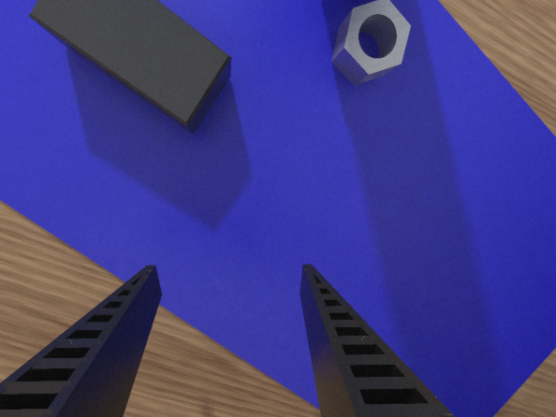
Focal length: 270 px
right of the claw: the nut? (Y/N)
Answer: Y
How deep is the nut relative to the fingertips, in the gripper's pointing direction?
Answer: about 8.4 cm
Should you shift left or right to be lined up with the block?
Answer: left
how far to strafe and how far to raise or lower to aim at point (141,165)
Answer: left by 5.1 cm, up by 3.6 cm
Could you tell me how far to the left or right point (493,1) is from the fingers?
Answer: right by 15.3 cm
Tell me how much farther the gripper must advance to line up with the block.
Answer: about 4.7 cm
